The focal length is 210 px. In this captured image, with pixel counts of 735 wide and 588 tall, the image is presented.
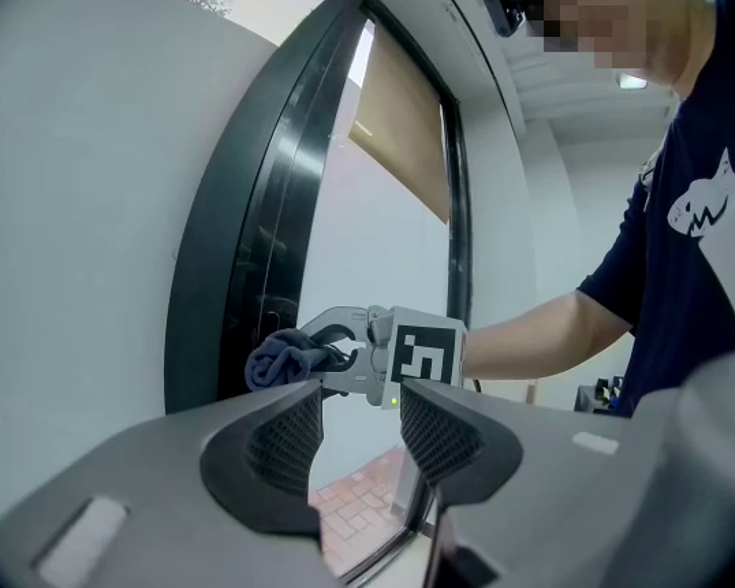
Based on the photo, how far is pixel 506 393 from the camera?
71.9 centimetres

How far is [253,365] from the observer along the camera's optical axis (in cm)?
18.7

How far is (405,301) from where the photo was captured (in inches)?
23.63

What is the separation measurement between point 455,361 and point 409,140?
0.749 metres

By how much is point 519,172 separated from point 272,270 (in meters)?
1.162

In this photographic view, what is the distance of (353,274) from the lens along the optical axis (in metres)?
0.445

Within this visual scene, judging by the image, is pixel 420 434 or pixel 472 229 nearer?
pixel 420 434

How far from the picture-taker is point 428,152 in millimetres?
730

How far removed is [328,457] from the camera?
38.8 cm

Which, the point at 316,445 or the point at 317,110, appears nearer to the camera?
the point at 316,445

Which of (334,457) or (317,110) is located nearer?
(317,110)

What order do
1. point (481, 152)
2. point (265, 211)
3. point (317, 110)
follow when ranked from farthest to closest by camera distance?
point (481, 152), point (317, 110), point (265, 211)

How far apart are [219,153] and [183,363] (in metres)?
0.250

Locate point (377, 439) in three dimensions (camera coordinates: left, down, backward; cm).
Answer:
(-3.2, 41.2, -51.7)

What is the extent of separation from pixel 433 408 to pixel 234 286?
0.805 ft

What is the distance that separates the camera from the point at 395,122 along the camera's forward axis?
545 millimetres

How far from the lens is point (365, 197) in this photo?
0.468m

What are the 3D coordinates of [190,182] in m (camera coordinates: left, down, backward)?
(0.243, -0.154, -0.207)

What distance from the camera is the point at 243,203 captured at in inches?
8.63

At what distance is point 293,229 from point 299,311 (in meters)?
0.140

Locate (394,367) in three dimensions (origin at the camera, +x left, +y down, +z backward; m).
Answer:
(-0.022, 0.060, -0.165)

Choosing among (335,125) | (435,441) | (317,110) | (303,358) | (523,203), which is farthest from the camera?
(523,203)

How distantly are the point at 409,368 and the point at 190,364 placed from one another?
0.229 m
